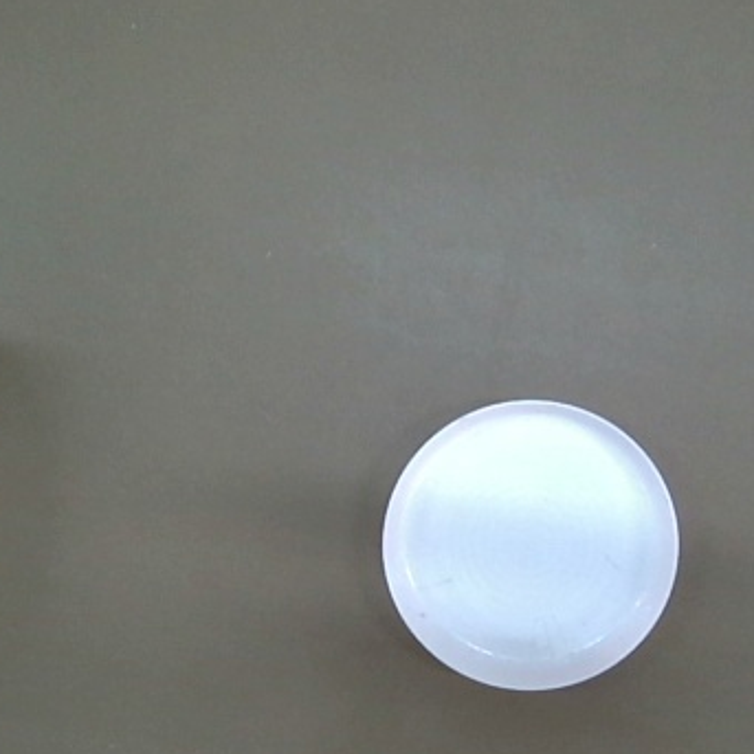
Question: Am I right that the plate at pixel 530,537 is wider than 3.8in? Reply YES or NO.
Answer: YES

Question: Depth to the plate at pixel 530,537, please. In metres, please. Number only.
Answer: 0.545

